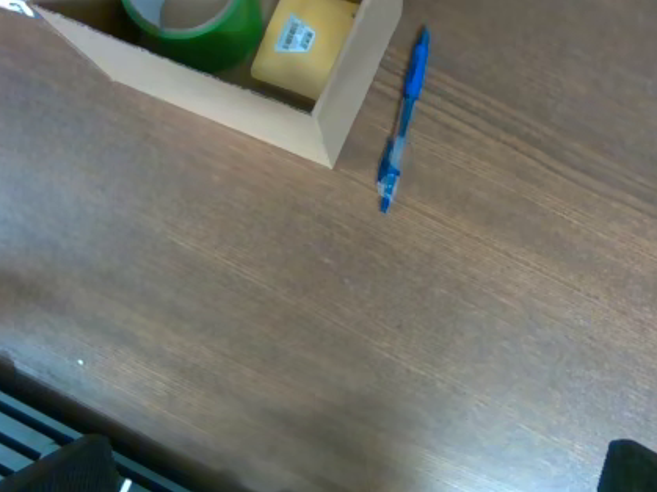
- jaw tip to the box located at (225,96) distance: 0.278 meters
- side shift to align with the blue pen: Right by 0.029 meters
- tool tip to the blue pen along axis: 0.327 meters
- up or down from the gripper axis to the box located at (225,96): Up
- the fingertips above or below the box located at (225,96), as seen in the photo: Below
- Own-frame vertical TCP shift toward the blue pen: Up
